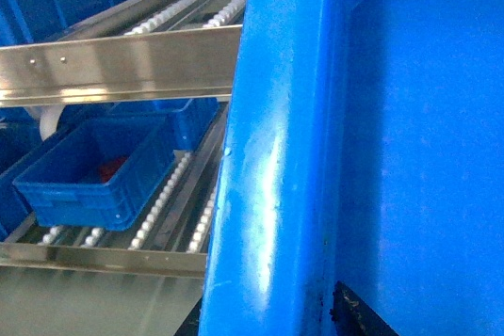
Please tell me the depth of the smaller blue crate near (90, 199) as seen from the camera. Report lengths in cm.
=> about 101.3 centimeters
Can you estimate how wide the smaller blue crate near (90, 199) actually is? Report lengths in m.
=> about 0.473 meters
